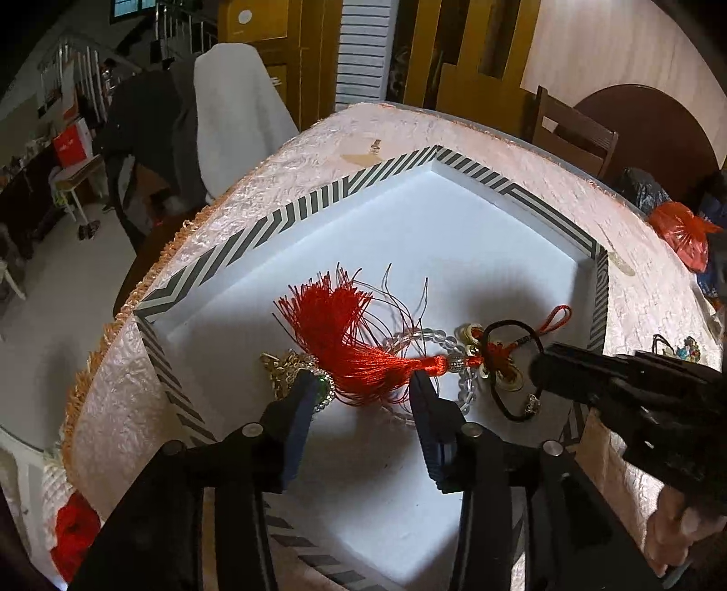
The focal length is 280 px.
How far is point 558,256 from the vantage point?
23.7 centimetres

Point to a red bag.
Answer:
(682, 227)

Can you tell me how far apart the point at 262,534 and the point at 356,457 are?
8.9 centimetres

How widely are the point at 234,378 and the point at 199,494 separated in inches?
3.71

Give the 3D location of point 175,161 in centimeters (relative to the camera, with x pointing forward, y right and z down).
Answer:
(57.9, -53.2, -40.6)

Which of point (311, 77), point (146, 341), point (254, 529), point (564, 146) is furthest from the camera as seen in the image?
point (311, 77)

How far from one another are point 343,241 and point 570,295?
0.691 ft

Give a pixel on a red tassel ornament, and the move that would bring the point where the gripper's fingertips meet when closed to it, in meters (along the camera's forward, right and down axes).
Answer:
(336,328), offset (0.033, -0.016, -0.022)

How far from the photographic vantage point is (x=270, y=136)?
27.23 inches

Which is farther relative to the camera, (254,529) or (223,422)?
(223,422)

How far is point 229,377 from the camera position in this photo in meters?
0.14

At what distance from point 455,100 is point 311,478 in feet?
3.69

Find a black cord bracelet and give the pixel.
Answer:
(509, 409)

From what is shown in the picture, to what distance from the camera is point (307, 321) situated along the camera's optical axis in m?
0.17

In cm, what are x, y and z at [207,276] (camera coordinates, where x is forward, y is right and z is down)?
(15.5, -9.8, -1.8)

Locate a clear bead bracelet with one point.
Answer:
(468, 391)

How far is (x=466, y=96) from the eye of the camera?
75.1cm

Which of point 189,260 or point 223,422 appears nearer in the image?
point 223,422

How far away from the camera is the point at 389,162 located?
23.2 cm

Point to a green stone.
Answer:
(324, 387)

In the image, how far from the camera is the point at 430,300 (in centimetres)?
18.4

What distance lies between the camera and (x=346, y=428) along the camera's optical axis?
0.13 m
